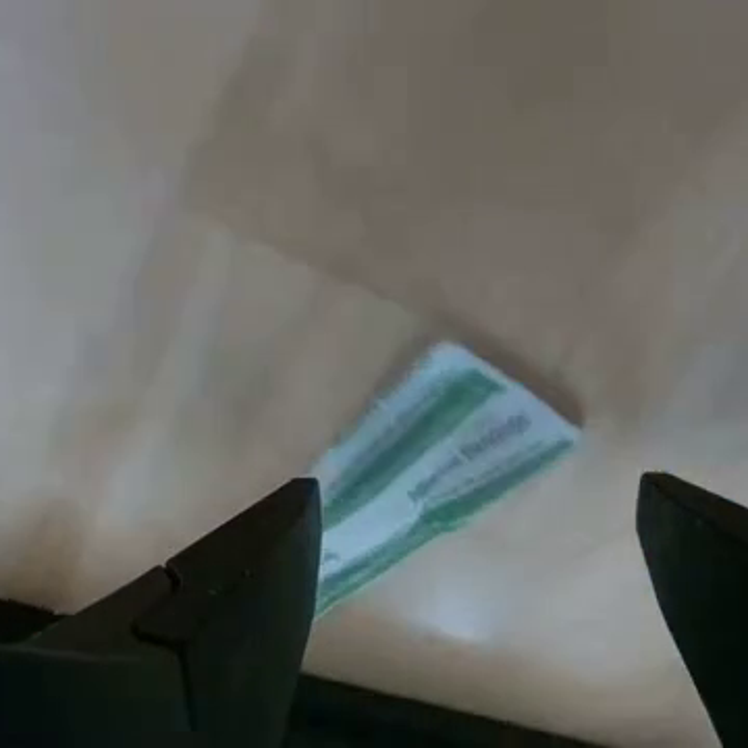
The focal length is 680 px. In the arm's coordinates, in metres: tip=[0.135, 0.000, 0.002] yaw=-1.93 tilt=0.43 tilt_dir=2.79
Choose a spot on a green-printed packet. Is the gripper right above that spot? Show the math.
Green-printed packet: at (456, 437)
Spot straight below the gripper: (472, 463)
Gap right in the picture ≈ -0.002 m
Gap up in the picture ≈ 0.007 m
Picture right, in the arm's axes = (cos(yaw), sin(yaw)) = (cos(-1.93), sin(-1.93)) = (-0.352, -0.936)
Picture up, in the arm's axes = (-sin(yaw), cos(yaw)) = (0.936, -0.352)
Move = gap right · picture right + gap up · picture up = -0.002 · (-0.352, -0.936) + 0.007 · (0.936, -0.352) = (0.007, -0.001) m
Target = tip + move = (0.135, 0.000) + (0.007, -0.001) = (0.142, -0.001) m
Length of the move = √(0.007² + (-0.001)²) = 0.007 m
Lined up (within 0.02 m)? 0.007 < 0.02, so yes
